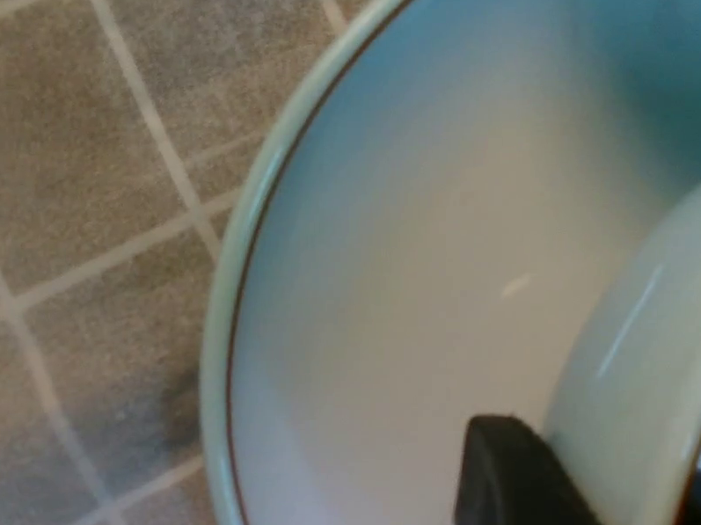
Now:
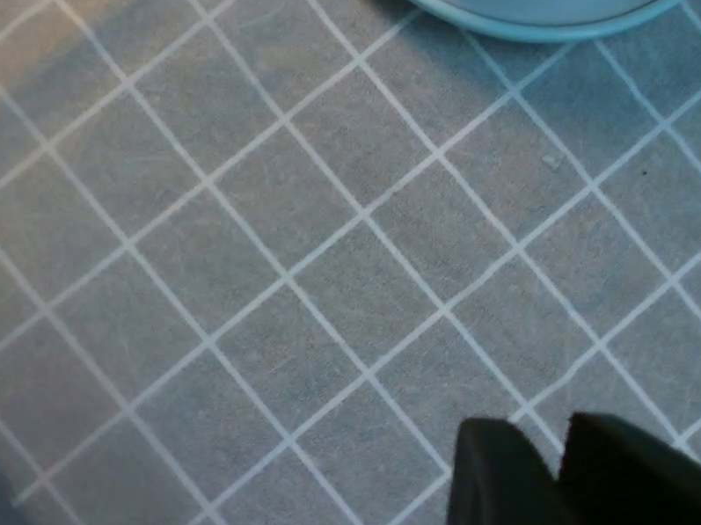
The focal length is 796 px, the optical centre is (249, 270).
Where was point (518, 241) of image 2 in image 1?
out of view
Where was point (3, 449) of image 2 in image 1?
out of view
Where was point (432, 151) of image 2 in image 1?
out of view
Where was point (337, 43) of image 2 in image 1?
out of view
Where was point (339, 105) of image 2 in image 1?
out of view
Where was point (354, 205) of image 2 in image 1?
out of view
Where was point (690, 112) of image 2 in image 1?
out of view
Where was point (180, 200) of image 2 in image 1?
out of view
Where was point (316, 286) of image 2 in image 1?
out of view
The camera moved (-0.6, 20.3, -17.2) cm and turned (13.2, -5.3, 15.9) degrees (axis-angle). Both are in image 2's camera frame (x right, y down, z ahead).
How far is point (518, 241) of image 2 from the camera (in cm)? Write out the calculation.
Match in image 1: out of view, so can't triangulate
Estimated depth ≈ 31.0 cm
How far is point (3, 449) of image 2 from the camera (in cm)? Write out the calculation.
Match in image 1: out of view, so can't triangulate
Estimated depth ≈ 29.3 cm
